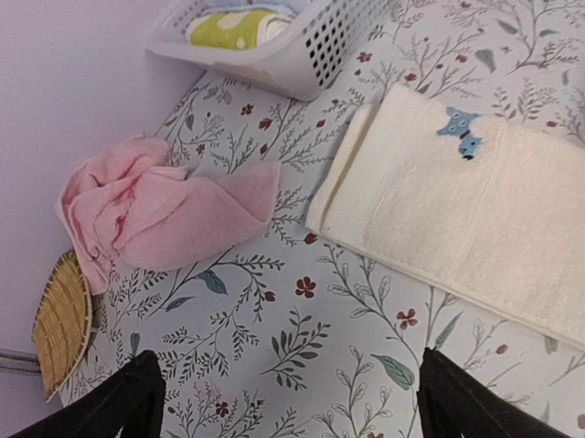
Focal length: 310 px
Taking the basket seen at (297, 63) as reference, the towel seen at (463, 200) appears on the right side in the photo.
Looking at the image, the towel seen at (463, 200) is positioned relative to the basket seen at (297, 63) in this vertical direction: down.
